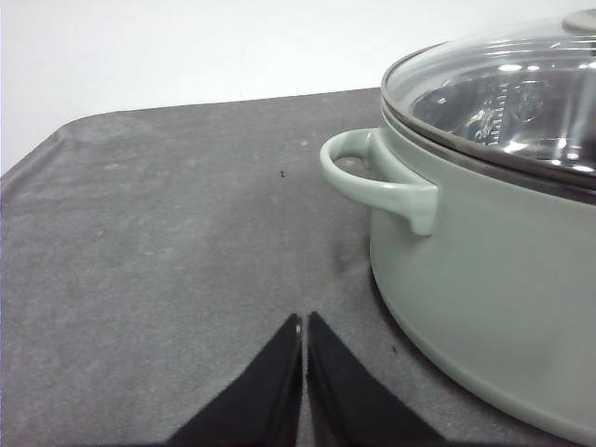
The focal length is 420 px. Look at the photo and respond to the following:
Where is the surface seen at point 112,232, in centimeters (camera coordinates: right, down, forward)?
(-18.7, 0.9, 40.3)

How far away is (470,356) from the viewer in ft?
0.654

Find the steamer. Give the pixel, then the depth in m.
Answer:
(484,279), 0.171 m

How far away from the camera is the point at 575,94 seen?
1.006 feet

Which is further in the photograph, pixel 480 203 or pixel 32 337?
pixel 32 337

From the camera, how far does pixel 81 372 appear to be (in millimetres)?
269

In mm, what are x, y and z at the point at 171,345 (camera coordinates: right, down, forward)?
(-92, 81, 281)

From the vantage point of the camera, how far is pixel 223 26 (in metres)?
0.658

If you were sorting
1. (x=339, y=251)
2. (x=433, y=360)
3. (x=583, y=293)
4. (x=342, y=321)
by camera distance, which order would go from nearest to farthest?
1. (x=583, y=293)
2. (x=433, y=360)
3. (x=342, y=321)
4. (x=339, y=251)

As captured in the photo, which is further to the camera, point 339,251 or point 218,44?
point 218,44

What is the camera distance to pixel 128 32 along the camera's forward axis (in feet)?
2.139

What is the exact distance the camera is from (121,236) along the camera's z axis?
0.395 m

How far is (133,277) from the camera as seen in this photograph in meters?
0.343

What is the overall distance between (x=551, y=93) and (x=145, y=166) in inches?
17.23

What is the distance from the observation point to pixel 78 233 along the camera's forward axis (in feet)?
1.330

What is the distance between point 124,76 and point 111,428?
0.601 m

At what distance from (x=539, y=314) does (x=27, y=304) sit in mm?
346

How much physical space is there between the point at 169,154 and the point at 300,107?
0.228m
